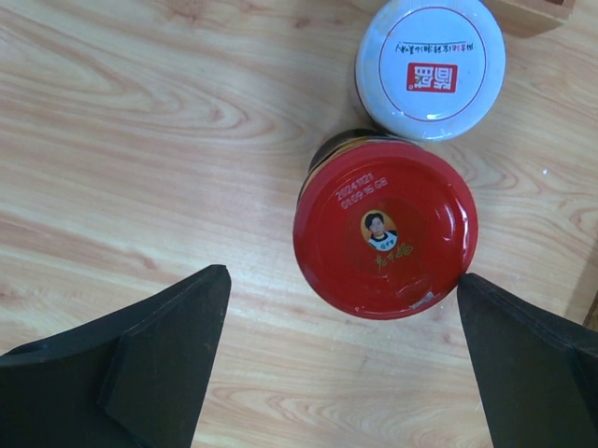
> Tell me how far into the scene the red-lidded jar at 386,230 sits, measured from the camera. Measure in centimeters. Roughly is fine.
14 centimeters, roughly.
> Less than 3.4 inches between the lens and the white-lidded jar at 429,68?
nope
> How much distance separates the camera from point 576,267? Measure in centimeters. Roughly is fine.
Close to 27 centimeters.
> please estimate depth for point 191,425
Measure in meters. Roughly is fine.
Somewhere near 0.12 meters.
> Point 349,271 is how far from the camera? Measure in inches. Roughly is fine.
6 inches, roughly.
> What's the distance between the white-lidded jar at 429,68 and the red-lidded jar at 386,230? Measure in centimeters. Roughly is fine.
Roughly 7 centimeters.
